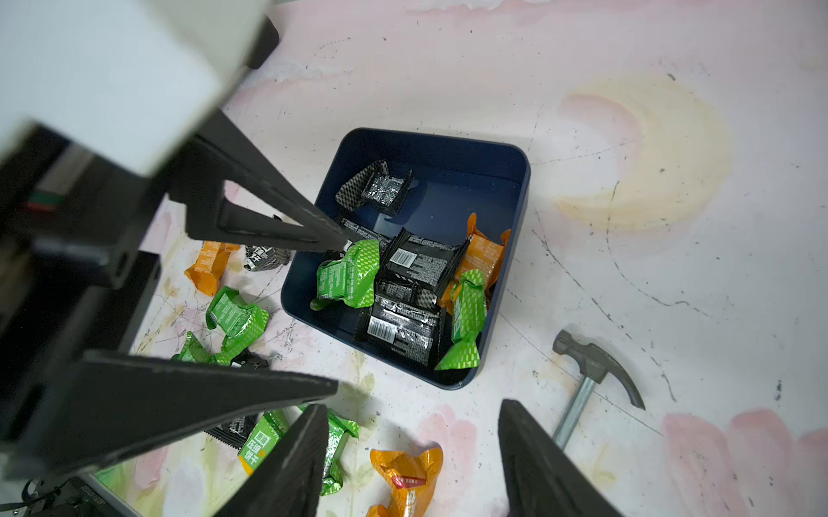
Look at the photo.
**Question:** Is the tool tip left of the navy storage box at pixel (x=447, y=179)? Write 1 for yes and 0 for no.
**Answer:** 1

**Question:** How far should I advance the hand so its fingertips are level with the navy storage box at pixel (x=447, y=179)?
**Answer:** 247 mm

**Question:** I want to point straight at the navy storage box at pixel (x=447, y=179). In my camera view, up or down?
**Answer:** up

